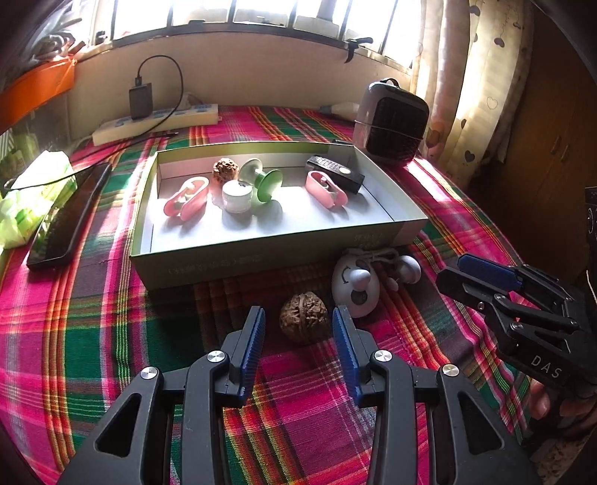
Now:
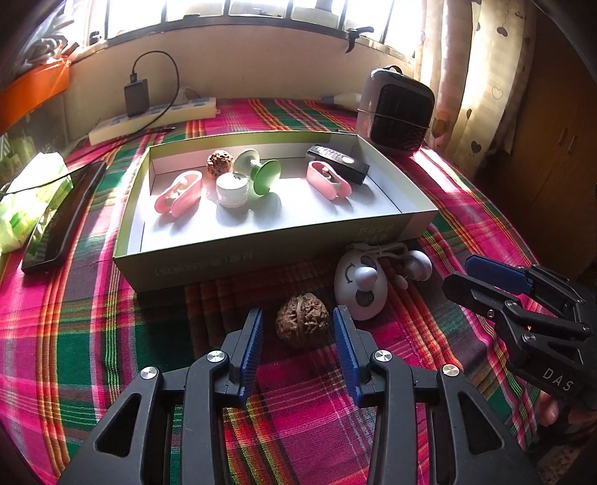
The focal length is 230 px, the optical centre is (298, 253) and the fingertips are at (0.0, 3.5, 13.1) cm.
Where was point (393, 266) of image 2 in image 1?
[385, 270]
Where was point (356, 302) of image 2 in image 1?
[351, 301]
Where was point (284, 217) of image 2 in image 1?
[285, 223]
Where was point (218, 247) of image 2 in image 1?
[224, 250]
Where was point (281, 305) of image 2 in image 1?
[284, 303]
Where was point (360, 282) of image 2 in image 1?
[355, 283]
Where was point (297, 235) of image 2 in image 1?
[298, 241]
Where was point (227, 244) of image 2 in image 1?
[233, 247]
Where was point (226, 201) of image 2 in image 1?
[231, 207]
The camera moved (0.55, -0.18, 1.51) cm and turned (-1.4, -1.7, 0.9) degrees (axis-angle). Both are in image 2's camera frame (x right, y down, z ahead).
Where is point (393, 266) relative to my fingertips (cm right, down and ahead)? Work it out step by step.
Match in image 1: (385, 270)
Lens distortion: small
Without the rotation = (385, 270) rotated by (1.4, 1.7, -0.9) degrees = (393, 263)
Parallax in y = 263 - 266 = -3 px, too small to triangulate
Estimated depth ≈ 16.9 cm
Right of the camera ≈ 7.4 cm
Down from the camera ≈ 1.0 cm
Offset = (right, down, depth) - fingertips = (7.4, 1.0, 16.9) - (0.0, 3.5, 13.1) = (7.4, -2.5, 3.8) cm
Between the fingers? no
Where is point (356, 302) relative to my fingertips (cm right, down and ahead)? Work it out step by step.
Match in image 1: (351, 301)
Lens distortion: small
Without the rotation = (351, 301) rotated by (1.4, 1.7, -0.9) degrees = (359, 295)
Parallax in y = 295 - 302 = -7 px, too small to triangulate
Estimated depth ≈ 12.8 cm
Right of the camera = (x - centre x) * depth / focal length = (356 - 298) * 12.8 / 230 = 3.2 cm
Down from the camera = (y - centre y) * depth / focal length = (302 - 253) * 12.8 / 230 = 2.7 cm
Offset = (right, down, depth) - fingertips = (3.2, 2.7, 12.8) - (0.0, 3.5, 13.1) = (3.2, -0.8, -0.3) cm
Between the fingers? maybe
